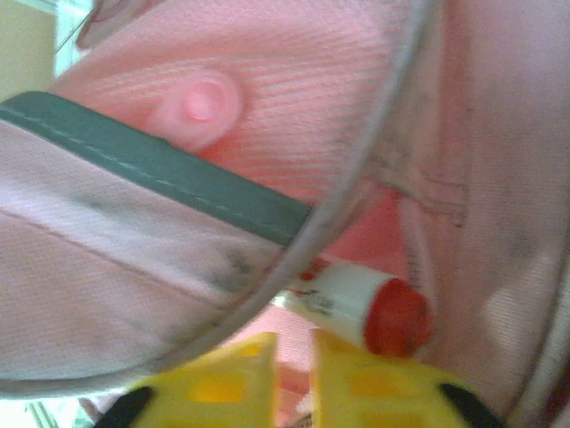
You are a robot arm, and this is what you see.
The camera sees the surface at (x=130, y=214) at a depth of 8.7 centimeters.
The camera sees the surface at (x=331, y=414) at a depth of 5.7 centimeters.
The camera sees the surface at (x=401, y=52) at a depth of 9.5 centimeters.
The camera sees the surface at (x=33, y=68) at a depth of 67.0 centimeters.
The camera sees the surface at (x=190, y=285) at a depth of 8.0 centimeters.
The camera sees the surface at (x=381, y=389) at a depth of 6.4 centimeters.
